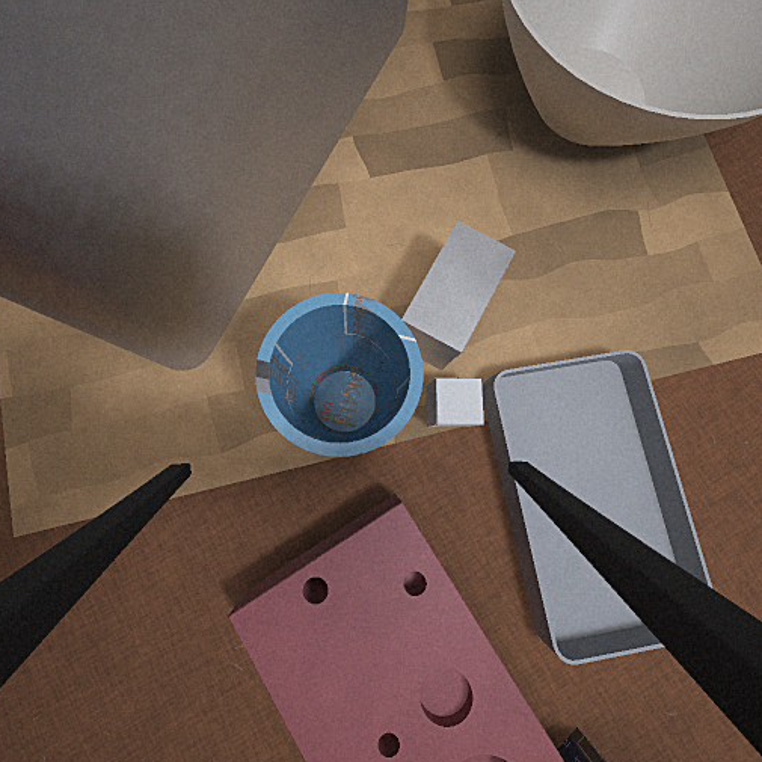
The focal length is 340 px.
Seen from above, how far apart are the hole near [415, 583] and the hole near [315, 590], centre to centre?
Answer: 48mm
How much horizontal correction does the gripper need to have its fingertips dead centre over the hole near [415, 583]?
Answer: 65mm
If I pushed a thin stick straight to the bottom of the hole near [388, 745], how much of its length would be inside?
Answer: 11mm
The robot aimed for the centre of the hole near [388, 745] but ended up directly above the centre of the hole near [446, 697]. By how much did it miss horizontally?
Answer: 33mm
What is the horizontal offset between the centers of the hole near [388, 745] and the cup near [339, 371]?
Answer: 160mm
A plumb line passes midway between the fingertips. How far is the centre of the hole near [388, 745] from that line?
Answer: 127mm
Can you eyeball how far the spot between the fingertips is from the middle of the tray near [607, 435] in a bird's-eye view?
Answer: 134mm
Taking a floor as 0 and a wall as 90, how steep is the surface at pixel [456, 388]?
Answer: 0°
